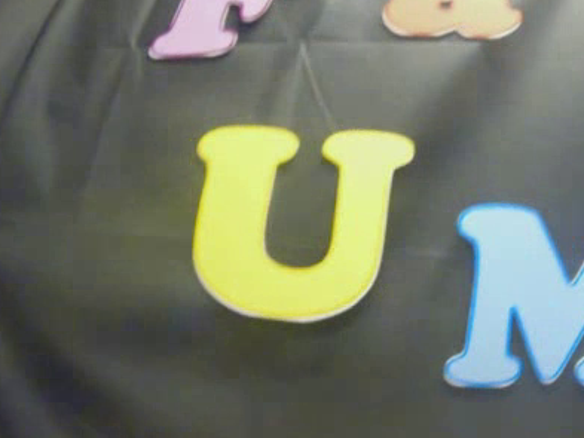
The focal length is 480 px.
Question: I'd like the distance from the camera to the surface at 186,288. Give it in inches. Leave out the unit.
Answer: 31.9

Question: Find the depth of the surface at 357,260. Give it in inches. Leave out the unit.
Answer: 29.6

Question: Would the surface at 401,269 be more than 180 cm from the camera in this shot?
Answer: No.

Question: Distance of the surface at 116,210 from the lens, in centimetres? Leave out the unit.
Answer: 86.7

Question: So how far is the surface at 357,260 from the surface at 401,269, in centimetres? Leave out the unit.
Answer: 7.5

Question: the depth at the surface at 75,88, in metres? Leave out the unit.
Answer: 0.951

